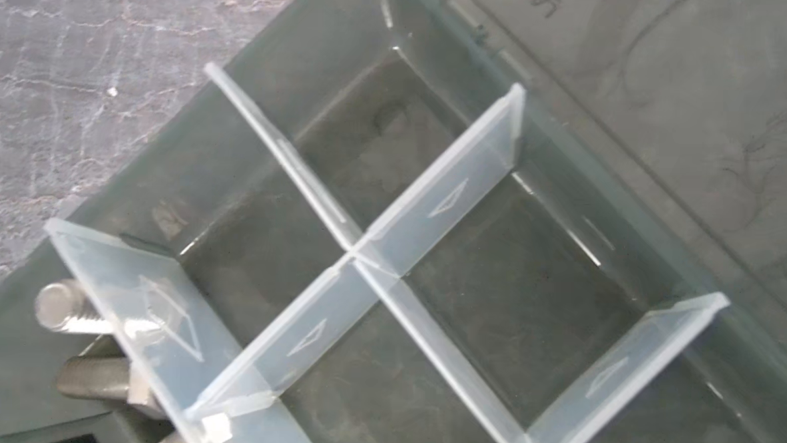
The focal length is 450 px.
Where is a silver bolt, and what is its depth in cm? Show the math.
Location: (67, 312)
Opposite edges: (73, 279), (73, 333)
Apparent size = 333 − 279 = 54 px
Real size ≈ 1.6 cm
Distance = focal length × real size ÷ apparent size = 450 × 1.6 ÷ 54 = 13.3 cm
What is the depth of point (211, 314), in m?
0.180
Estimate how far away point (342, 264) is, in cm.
12.3
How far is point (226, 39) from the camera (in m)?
0.204
